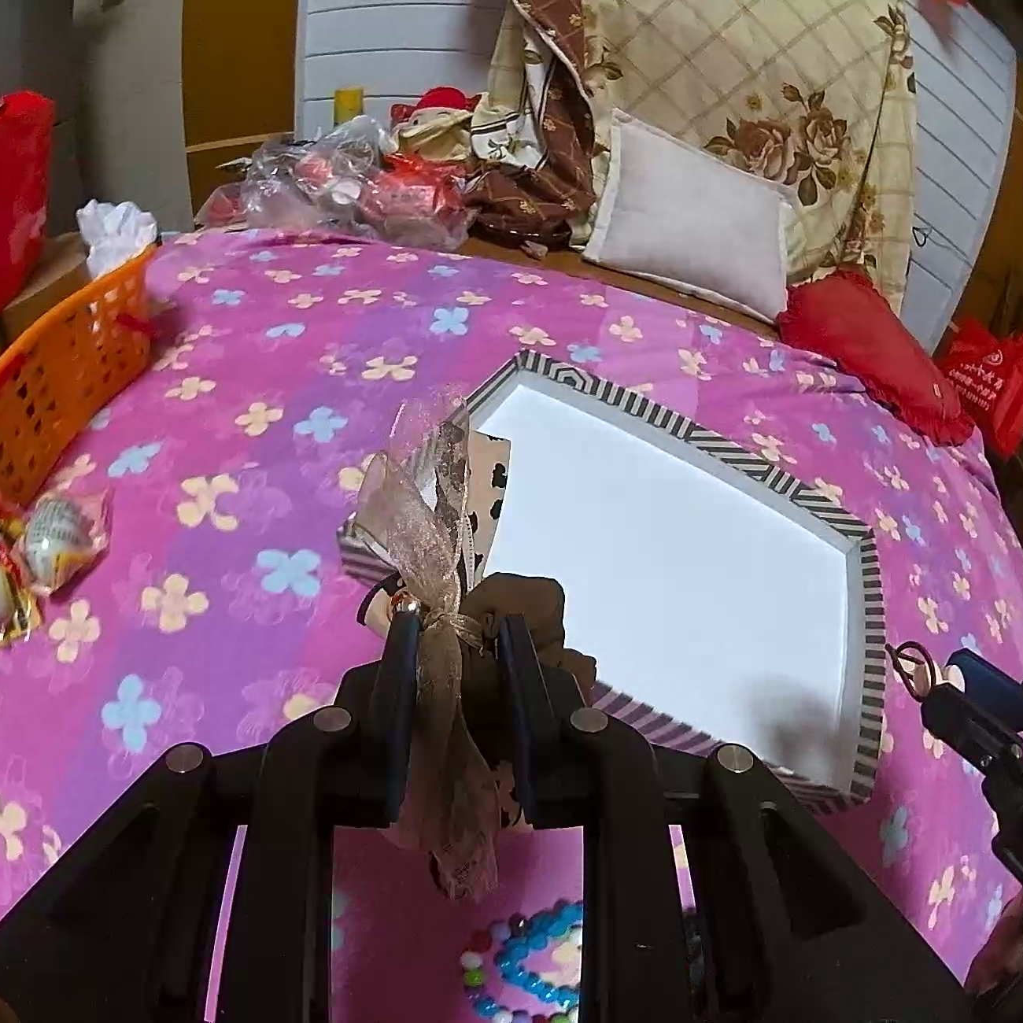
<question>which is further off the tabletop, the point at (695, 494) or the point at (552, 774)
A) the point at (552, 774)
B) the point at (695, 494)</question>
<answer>A)</answer>
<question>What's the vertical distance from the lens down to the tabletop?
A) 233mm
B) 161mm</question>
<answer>A)</answer>
